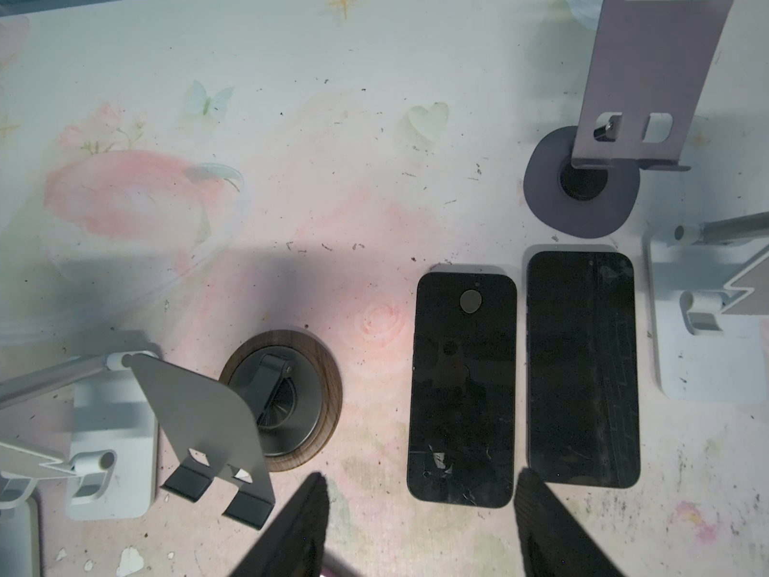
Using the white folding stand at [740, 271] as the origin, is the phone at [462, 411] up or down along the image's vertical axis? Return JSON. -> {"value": "down"}
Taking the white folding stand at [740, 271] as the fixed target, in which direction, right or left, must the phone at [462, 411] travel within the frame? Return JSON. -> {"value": "right"}
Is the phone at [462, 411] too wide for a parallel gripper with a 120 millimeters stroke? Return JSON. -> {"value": false}
